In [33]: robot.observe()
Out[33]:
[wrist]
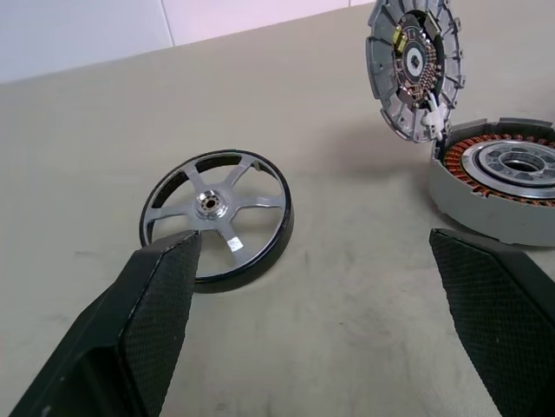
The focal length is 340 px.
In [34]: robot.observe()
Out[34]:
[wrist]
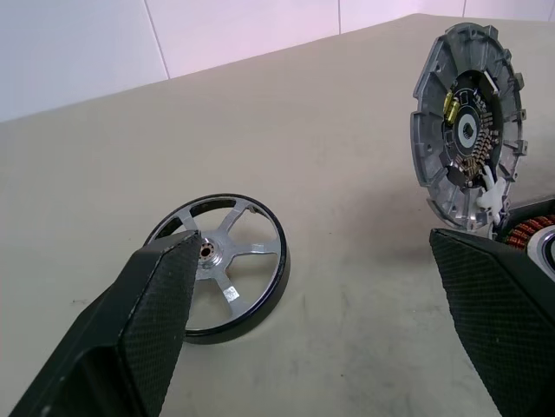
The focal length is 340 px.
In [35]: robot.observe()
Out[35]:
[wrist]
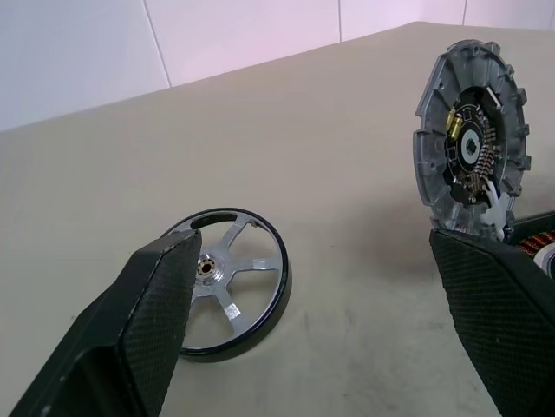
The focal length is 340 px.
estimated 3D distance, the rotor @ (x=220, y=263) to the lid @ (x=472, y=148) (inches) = 6
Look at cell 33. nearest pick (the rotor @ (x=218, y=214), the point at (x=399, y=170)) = rotor @ (x=218, y=214)
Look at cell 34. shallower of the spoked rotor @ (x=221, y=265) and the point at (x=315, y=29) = spoked rotor @ (x=221, y=265)
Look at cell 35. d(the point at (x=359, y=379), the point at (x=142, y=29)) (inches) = 25
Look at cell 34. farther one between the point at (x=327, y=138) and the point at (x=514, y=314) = point at (x=327, y=138)
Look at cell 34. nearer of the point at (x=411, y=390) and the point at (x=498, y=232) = point at (x=411, y=390)
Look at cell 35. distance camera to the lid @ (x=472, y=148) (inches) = 7
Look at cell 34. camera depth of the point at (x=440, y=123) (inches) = 6
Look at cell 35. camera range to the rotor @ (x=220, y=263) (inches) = 8
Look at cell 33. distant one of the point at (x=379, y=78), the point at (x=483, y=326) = point at (x=379, y=78)
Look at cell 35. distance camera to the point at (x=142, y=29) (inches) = 23
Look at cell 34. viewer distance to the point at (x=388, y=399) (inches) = 5
